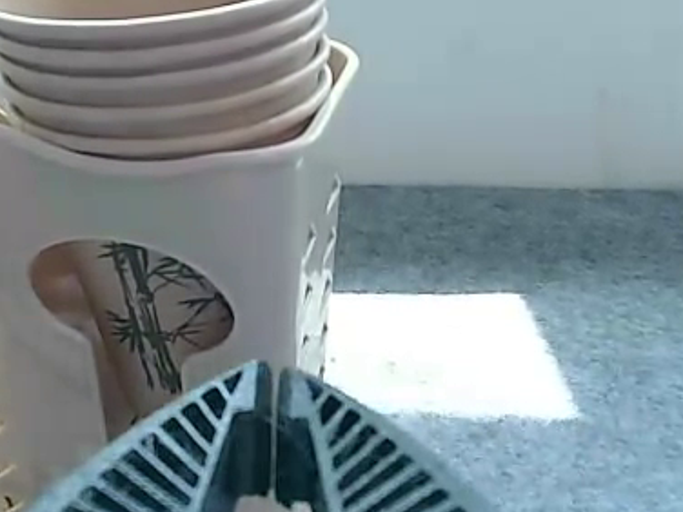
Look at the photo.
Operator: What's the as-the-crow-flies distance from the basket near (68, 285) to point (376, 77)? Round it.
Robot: Roughly 30 cm.
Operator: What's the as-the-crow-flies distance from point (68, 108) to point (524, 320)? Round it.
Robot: Roughly 28 cm.
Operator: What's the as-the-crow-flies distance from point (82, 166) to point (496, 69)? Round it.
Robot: Roughly 34 cm.
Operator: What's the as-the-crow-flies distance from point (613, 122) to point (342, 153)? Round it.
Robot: Roughly 16 cm.
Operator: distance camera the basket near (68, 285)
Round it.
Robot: Somewhere near 19 cm.
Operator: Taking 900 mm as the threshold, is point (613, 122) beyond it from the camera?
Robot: No.
